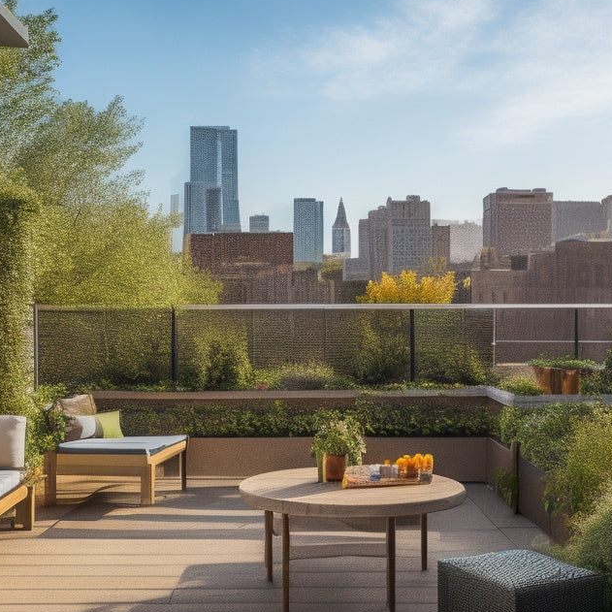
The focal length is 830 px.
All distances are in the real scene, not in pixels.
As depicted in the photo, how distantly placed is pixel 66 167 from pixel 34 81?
2.31 metres

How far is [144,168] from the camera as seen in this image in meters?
15.9

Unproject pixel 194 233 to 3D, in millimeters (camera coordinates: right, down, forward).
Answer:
(-6982, -4547, 51776)

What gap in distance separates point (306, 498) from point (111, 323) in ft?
16.7

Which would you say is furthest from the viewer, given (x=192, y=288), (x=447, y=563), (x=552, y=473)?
(x=192, y=288)

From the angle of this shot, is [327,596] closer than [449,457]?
Yes

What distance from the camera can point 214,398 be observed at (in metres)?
7.56

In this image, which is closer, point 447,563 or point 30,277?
point 447,563

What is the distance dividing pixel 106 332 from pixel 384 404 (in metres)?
3.00

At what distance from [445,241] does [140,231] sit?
39686 millimetres

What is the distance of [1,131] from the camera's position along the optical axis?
1492 centimetres

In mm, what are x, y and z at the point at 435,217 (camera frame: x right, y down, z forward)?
(8251, -5598, 52580)

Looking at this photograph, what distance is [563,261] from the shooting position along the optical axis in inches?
1877

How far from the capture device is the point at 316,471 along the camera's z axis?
4.74 meters

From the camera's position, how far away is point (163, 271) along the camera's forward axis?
11.5m

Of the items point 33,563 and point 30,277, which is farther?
point 30,277

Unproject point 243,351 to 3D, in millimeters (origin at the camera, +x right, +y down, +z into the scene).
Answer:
(-619, 455, 8224)

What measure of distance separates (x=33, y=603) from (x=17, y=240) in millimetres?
3127

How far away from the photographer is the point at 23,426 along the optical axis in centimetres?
524

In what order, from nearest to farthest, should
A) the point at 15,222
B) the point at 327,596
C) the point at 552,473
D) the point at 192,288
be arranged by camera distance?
the point at 327,596, the point at 552,473, the point at 15,222, the point at 192,288

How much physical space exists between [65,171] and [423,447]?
39.3ft

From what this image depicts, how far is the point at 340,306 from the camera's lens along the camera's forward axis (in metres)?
8.66

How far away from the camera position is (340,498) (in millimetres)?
3904
